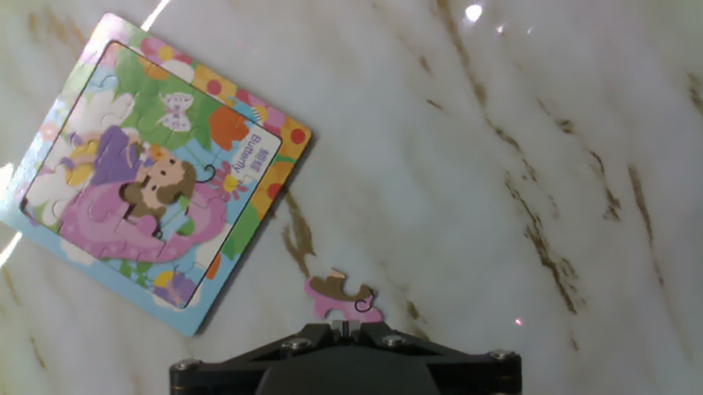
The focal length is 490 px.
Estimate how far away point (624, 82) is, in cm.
28.9
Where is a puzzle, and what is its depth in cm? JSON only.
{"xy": [165, 154], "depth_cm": 30.3}
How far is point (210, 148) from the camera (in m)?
0.30
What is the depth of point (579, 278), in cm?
29.4
